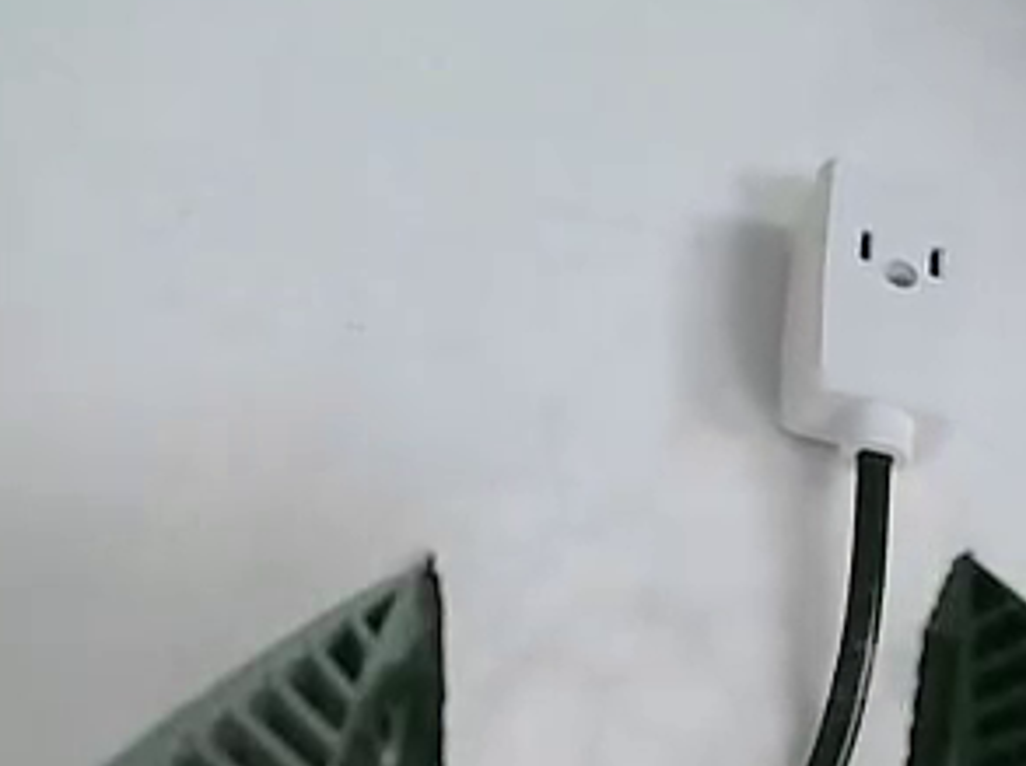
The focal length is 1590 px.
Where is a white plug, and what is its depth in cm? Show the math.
Location: (873, 309)
Endpoints: (788, 298), (954, 325)
Size in pixels = sqrt((954 - 788)**2 + (325 - 298)**2) = 168 px
True size ~ 2.5 cm
Depth = focal length * true size / size in pixels = 1590 * 2.5 / 168 = 23.7 cm
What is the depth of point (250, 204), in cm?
24.1
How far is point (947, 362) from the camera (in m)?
0.241
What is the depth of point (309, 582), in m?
0.209
